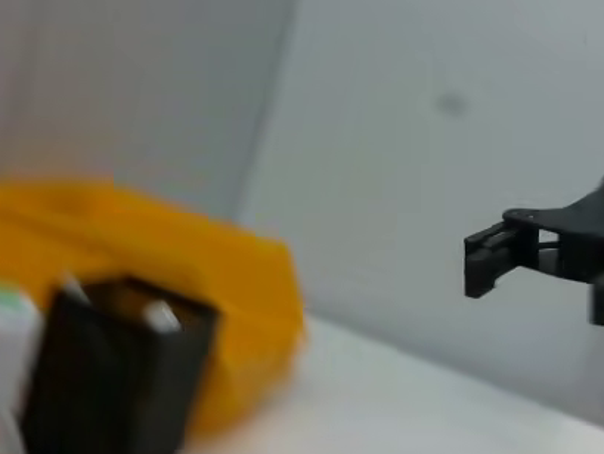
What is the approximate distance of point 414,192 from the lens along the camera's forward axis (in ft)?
3.114

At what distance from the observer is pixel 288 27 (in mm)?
975

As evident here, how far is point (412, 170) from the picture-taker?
948 millimetres

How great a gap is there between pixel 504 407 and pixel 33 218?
0.471 meters

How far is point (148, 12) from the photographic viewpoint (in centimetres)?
72.5

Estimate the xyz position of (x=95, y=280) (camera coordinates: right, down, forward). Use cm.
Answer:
(-11.7, 3.0, 50.8)

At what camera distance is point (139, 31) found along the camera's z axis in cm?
72.3

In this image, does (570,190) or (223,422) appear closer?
(223,422)

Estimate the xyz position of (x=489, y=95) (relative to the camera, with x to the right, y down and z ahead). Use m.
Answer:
(0.191, -0.134, 0.917)

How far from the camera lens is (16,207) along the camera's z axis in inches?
23.70

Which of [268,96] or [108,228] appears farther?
[268,96]

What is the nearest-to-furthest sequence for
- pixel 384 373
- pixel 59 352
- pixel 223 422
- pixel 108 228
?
pixel 59 352, pixel 223 422, pixel 108 228, pixel 384 373

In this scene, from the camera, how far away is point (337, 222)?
979 mm

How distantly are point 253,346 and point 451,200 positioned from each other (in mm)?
342

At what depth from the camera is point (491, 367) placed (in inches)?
36.88

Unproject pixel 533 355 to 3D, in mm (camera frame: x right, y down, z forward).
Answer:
(234, 130, 921)

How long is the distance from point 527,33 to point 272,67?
0.269m

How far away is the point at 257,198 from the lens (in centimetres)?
100.5

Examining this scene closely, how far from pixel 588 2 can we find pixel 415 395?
416 millimetres

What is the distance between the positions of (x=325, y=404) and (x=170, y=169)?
272 millimetres

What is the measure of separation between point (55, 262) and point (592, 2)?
0.580 meters

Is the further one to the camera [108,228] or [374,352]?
[374,352]

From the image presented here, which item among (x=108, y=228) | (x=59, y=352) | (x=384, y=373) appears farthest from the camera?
(x=384, y=373)
